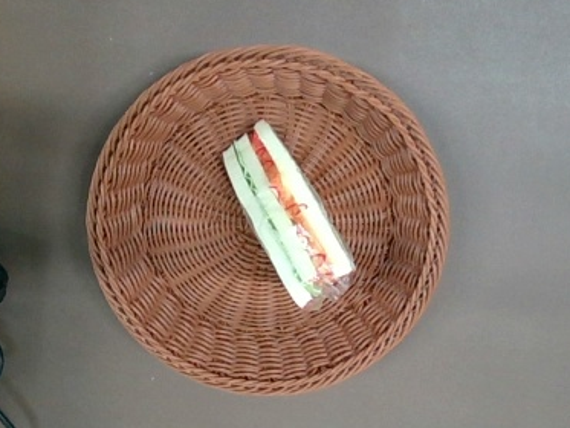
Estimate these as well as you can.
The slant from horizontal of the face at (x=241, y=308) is 2 deg.
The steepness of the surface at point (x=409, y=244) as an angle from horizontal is 65 deg.
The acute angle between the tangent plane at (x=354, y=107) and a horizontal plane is 65 deg.
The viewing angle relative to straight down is 14 deg.
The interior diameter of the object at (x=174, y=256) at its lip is 27.4 cm.
